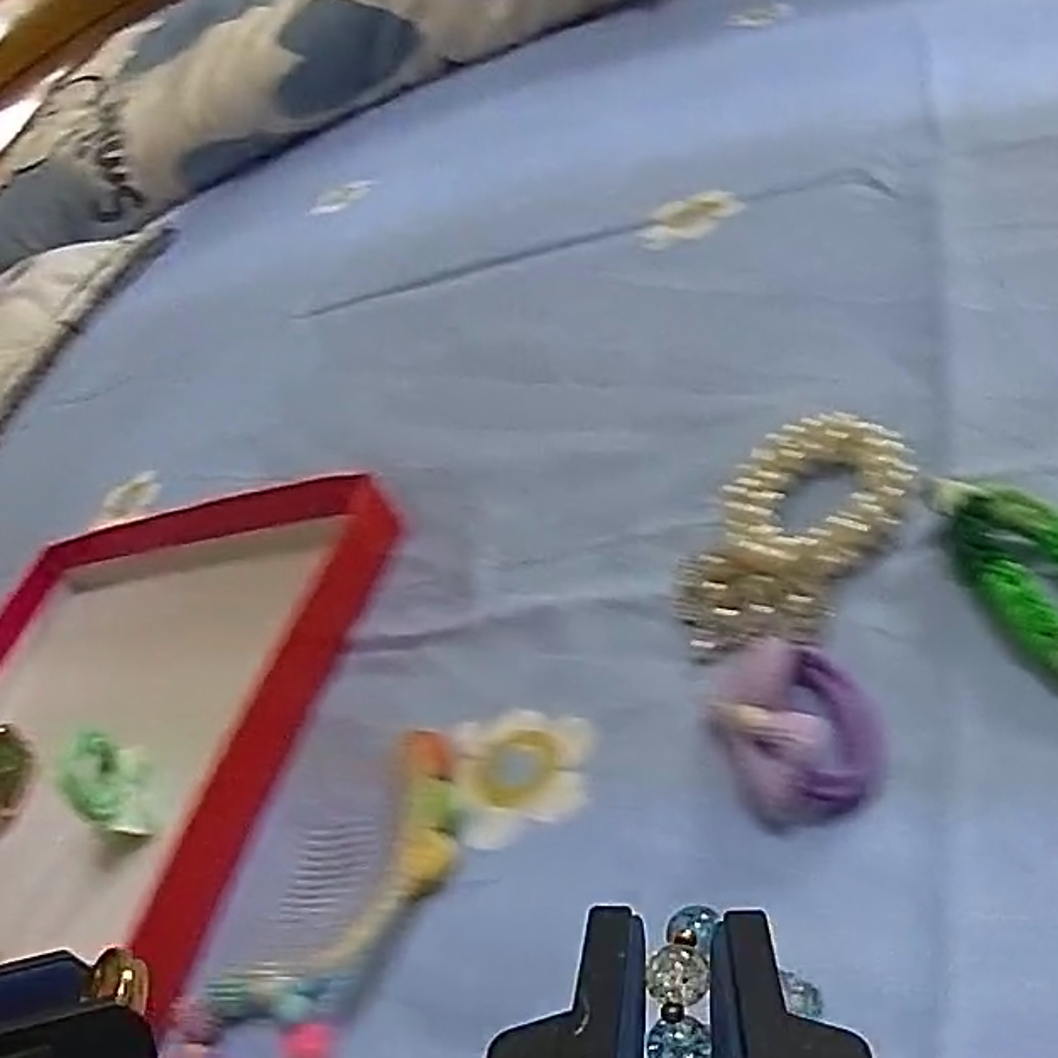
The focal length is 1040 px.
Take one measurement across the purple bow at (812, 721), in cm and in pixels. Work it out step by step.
Physical size ≈ 3.7 cm
Edges: (729, 760), (865, 697)
Apparent size = sqrt((865 - 729)^2 + (760 - 697)^2) = 150 px
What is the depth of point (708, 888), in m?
0.234
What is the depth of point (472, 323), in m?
0.463
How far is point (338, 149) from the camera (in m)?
0.770
